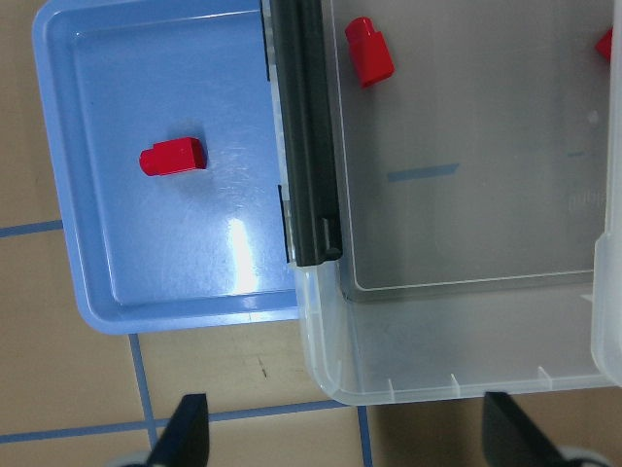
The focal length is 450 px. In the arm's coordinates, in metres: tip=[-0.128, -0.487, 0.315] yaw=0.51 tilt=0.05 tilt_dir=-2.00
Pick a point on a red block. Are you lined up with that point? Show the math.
Red block: at (173, 156)
Going straight down, the gripper lands at: (337, 249)
Offset right in the picture ≈ -0.160 m
Offset up in the picture ≈ 0.097 m
Picture right, in the arm's axes = (cos(yaw), sin(yaw)) = (cos(0.51), sin(0.51)) = (0.873, 0.488)
Picture up, in the arm's axes = (-sin(yaw), cos(yaw)) = (-0.488, 0.873)
Move = offset right × picture right + offset up × picture up = -0.160 × (0.873, 0.488) + 0.097 × (-0.488, 0.873) = (-0.187, 0.007) m
New position = tip + move = (-0.128, -0.487) + (-0.187, 0.007) = (-0.315, -0.480) m
Distance to move = √((-0.187)² + 0.007²) = 0.187 m
Lined up (within 0.02 m)? 0.187 ≥ 0.02, so no
